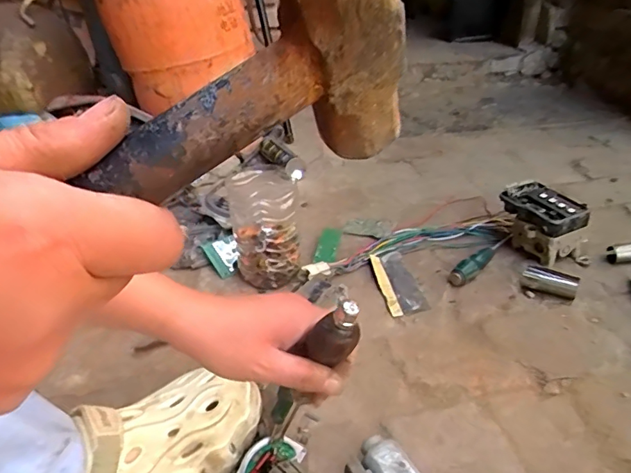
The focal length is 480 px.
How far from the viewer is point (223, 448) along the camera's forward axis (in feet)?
1.456

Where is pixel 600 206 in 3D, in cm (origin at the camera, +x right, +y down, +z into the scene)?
(52.3, -5.6, 84.6)

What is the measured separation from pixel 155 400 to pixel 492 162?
85.8 cm

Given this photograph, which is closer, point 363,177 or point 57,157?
point 57,157

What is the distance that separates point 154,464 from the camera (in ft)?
1.367

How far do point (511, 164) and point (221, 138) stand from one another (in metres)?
0.983

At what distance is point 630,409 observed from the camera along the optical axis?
0.496m

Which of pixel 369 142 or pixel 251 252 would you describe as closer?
pixel 369 142

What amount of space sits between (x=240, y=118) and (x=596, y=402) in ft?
1.747

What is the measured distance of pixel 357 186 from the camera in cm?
108.4

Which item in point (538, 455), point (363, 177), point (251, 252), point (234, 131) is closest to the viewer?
point (234, 131)

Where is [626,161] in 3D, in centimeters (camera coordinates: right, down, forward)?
(65.4, -15.8, 96.5)

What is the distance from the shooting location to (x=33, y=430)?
346 mm

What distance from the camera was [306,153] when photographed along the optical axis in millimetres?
1400

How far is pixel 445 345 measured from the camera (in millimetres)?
601

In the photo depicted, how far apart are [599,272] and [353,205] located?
0.472 metres

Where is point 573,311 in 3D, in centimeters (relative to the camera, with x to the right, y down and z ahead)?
(35.1, 10.2, 62.9)

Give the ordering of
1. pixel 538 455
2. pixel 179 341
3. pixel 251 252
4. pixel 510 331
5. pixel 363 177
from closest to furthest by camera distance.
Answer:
pixel 179 341 → pixel 538 455 → pixel 510 331 → pixel 251 252 → pixel 363 177

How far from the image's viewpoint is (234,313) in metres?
0.329

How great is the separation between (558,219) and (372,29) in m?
0.621

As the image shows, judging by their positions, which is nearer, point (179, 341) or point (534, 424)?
point (179, 341)

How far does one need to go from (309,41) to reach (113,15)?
3.350 feet

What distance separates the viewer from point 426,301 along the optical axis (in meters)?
0.675
